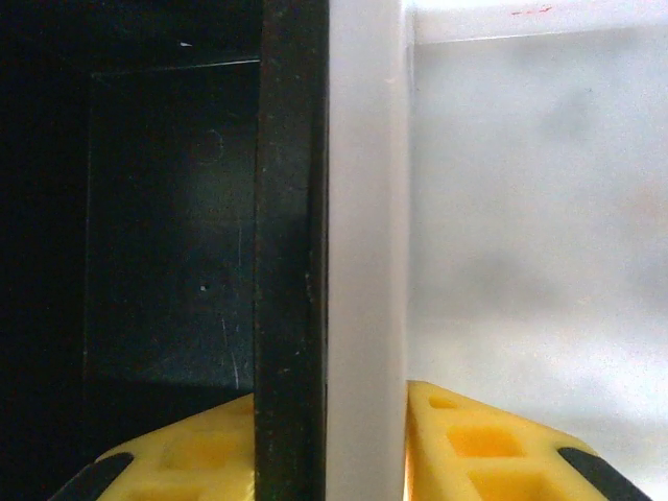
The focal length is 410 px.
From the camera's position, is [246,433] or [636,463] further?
[636,463]

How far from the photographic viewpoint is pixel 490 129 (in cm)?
12.4

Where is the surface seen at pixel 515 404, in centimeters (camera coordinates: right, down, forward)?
(5.4, 4.7, 12.2)

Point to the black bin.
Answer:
(287,209)

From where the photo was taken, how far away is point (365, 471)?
5.9 centimetres

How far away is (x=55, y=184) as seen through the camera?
0.444 ft

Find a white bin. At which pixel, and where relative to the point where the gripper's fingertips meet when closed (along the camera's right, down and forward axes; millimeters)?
[365,209], offset (3, -42, -33)

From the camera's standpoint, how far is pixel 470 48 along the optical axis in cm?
12.4

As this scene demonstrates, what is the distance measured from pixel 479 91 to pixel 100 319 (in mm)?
150

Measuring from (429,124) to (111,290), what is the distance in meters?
0.124

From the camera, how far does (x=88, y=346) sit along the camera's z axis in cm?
14.6

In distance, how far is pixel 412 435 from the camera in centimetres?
7.1

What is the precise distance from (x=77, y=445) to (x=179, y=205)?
0.094 meters

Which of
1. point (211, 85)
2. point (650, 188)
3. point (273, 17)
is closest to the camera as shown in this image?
point (273, 17)

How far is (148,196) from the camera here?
0.470 feet

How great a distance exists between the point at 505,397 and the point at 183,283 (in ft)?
0.366

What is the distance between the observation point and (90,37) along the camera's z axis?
124 millimetres

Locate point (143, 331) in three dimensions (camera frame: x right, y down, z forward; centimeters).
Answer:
(-6.9, 2.9, 14.4)

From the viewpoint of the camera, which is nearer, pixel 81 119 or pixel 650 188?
pixel 650 188
